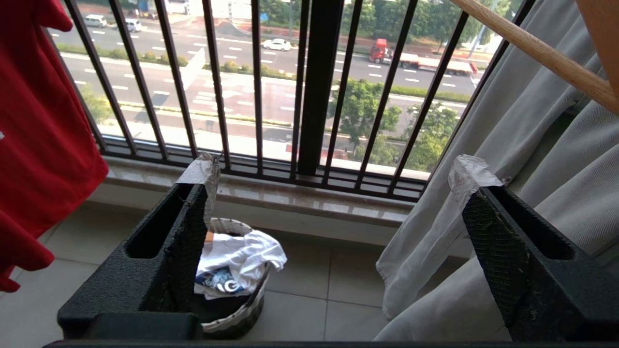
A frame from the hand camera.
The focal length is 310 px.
Prompt: Distance of the surface at (68, 258) relative to the surface at (107, 235)? (in inches)
Response: 5.3

Prompt: I want to know how far the surface at (81, 276) is from the camera. (in inches)
Response: 41.1

Prompt: Tell me the distance from the viewpoint to the surface at (68, 258). (in inches)
Response: 42.2

Prompt: i need the depth for the surface at (86, 230)
(in inches)
Response: 44.9

Prompt: Give me the range from the camera to the surface at (116, 231). (in inches)
Response: 45.1

Prompt: Along the viewing direction, how far away is the surface at (107, 235)? (in inches)
Response: 44.7

Prompt: Estimate how far the surface at (116, 231) lies from the surface at (81, 276) in the physical scene. (in inches)
Response: 7.0

